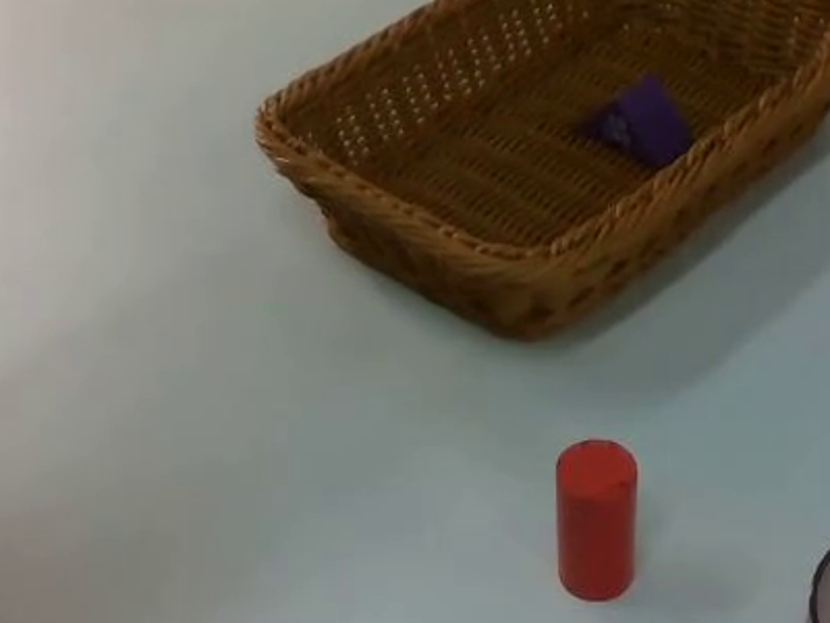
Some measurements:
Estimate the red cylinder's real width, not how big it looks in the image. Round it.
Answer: 3 cm
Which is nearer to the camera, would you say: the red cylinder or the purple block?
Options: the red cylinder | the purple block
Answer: the red cylinder
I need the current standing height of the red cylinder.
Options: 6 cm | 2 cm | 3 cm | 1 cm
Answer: 6 cm
